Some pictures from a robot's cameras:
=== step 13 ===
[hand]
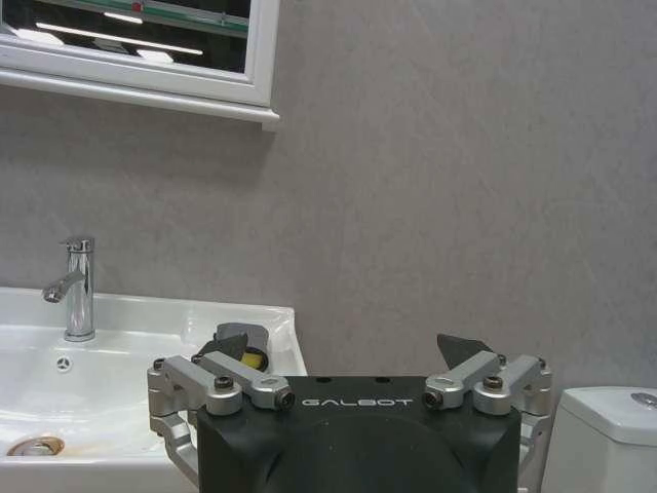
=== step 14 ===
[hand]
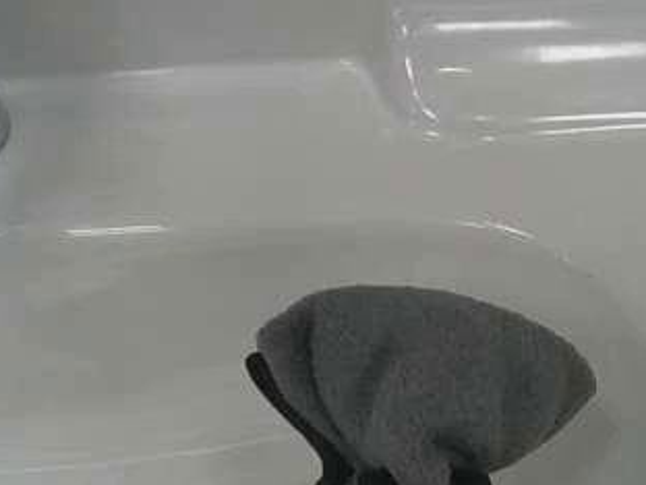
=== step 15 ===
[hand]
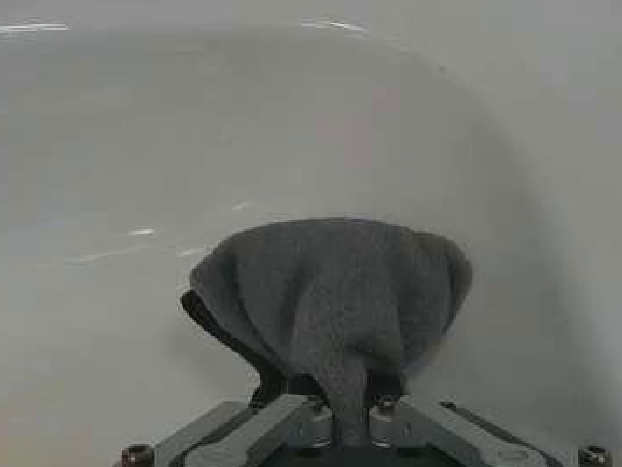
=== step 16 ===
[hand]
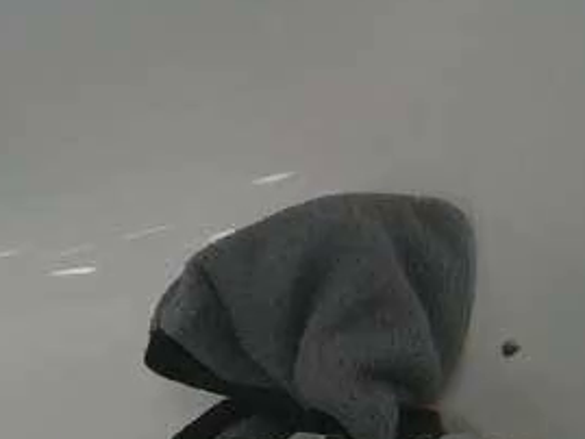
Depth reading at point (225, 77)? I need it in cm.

around 25.9 cm

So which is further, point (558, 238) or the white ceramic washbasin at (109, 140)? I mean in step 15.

the white ceramic washbasin at (109, 140)

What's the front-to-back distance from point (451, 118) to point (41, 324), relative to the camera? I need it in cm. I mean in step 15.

around 6.8 cm

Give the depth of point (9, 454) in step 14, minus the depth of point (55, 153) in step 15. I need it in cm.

8.3 cm

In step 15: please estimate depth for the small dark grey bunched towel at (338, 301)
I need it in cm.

around 17.8 cm

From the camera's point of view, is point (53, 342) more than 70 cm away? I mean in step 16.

nope

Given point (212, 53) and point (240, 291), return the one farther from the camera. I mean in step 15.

point (212, 53)

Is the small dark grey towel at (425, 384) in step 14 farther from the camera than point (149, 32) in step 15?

nope

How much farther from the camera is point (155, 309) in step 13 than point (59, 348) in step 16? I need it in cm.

52.7 cm

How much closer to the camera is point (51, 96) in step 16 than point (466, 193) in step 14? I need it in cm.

4.6 cm

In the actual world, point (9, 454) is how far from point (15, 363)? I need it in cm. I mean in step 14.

around 5.0 cm

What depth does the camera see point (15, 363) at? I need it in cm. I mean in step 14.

around 35.3 cm

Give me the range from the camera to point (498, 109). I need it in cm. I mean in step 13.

around 89.5 cm

